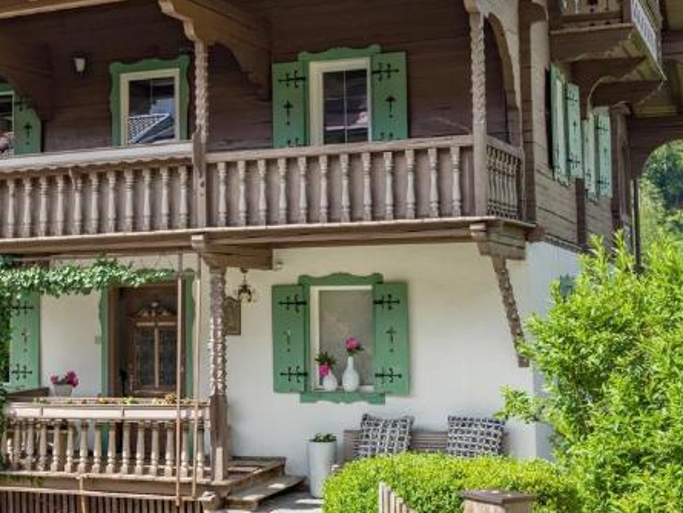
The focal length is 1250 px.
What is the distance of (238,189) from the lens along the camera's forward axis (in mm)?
13820

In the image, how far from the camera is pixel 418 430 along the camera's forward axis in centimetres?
1480

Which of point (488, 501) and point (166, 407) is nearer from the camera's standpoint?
point (488, 501)

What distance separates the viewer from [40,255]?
15697 mm

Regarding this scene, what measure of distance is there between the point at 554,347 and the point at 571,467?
0.61 meters

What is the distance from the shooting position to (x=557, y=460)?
273 inches

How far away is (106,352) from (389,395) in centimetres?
403

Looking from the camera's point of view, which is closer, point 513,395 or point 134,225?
point 513,395

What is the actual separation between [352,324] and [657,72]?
22.8 ft

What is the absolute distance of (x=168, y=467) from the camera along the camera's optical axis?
14.3 meters

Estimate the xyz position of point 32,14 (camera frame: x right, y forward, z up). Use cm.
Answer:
(-403, 1596, 317)

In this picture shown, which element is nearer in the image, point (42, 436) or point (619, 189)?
point (42, 436)

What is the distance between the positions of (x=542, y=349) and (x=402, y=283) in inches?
328

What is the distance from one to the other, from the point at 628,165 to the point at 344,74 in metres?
9.76

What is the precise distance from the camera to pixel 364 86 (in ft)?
50.6

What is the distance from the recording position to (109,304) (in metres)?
16.6

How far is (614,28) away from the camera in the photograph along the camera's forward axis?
1523 centimetres

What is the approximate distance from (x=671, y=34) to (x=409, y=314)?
8.04 m

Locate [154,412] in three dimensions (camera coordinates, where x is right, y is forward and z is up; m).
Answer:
(-2.18, 14.49, -1.82)

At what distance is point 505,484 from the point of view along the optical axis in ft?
21.3

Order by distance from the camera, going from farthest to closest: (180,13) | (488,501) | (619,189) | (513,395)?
(619,189) > (180,13) > (513,395) > (488,501)

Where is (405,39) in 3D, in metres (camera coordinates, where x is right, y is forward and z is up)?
(0.77, 15.18, 2.63)

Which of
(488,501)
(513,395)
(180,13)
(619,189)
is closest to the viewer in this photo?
(488,501)
